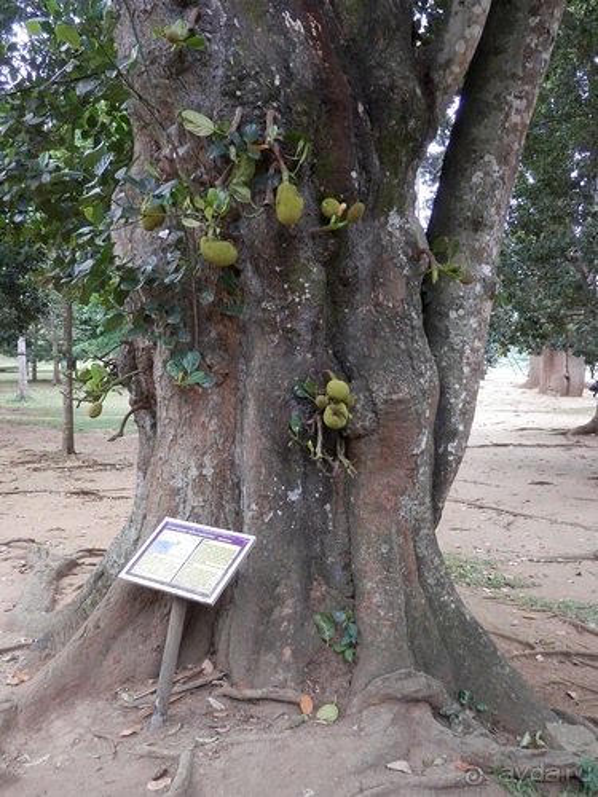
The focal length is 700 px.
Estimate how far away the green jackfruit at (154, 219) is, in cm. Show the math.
Opposite edges: (152, 205), (152, 231)
True size ≈ 7.6 cm
Apparent size = 231 - 205 = 26 px
Distance from the camera = focal length × true size / apparent size = 700 × 7.6 / 26 = 204.6 cm
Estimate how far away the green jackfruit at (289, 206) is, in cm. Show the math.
Opposite edges: (288, 181), (288, 226)
True size ≈ 12.8 cm
Apparent size = 226 - 181 = 45 px
Distance from the camera = focal length × true size / apparent size = 700 × 12.8 / 45 = 199.1 cm
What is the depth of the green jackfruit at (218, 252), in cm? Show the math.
Opposite edges: (200, 252), (237, 252)
True size ≈ 10.7 cm
Apparent size = 237 - 200 = 37 px
Distance from the camera = focal length × true size / apparent size = 700 × 10.7 / 37 = 202.4 cm
